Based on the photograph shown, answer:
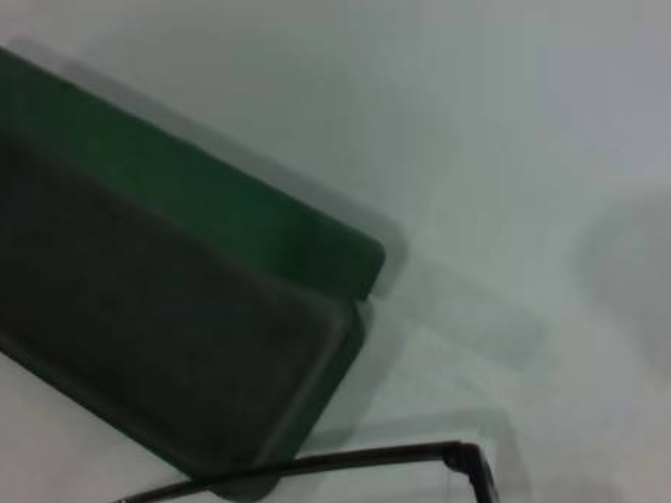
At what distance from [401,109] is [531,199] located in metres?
0.055

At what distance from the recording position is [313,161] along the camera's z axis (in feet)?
0.990

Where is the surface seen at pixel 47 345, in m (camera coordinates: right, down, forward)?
(-0.092, 0.030, 0.290)

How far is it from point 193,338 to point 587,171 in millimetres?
134

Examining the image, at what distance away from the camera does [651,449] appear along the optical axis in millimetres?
247

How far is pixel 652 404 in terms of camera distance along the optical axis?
25.2 cm

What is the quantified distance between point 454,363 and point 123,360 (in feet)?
0.341

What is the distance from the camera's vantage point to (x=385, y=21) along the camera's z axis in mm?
319

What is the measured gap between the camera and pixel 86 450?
280mm

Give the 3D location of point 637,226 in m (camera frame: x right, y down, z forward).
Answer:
(0.092, -0.008, 0.272)

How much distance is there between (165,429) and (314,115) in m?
0.116

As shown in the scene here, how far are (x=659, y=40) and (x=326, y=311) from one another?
14.1cm

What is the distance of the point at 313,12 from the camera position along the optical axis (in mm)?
325

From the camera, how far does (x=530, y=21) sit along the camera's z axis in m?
0.308

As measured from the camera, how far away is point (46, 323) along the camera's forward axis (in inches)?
11.54

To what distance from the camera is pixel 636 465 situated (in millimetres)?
247

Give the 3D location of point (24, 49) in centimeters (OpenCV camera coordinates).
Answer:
(-11.6, -7.5, 34.2)

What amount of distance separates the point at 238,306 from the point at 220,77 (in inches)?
3.51
